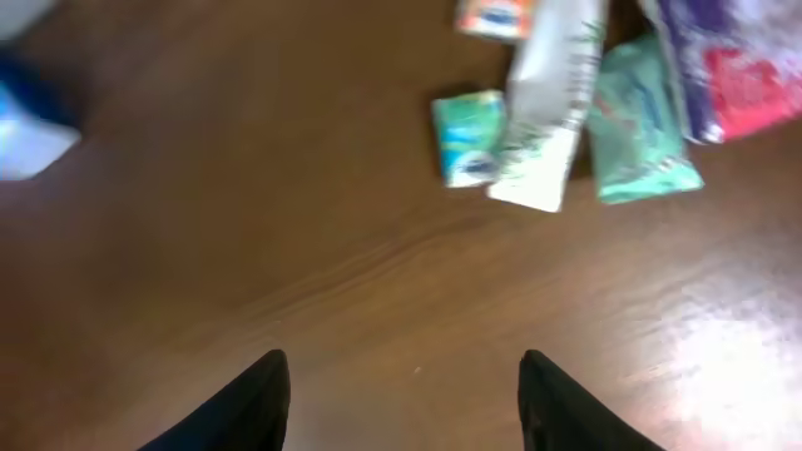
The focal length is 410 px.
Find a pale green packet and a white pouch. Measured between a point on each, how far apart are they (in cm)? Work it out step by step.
Pale green packet: at (644, 169), depth ≈ 30.8 cm
White pouch: at (555, 68), depth ≈ 31.9 cm
Gap in the image plane ≈ 10.3 cm
Depth gap = 31.9 − 30.8 = 1.1 cm
Distance = √(gap in the image plane² + depth gap²) = √(10.3² + 1.1²) = 10.4 cm
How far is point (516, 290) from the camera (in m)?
0.374
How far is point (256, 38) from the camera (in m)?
0.399
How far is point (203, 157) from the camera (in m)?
0.424
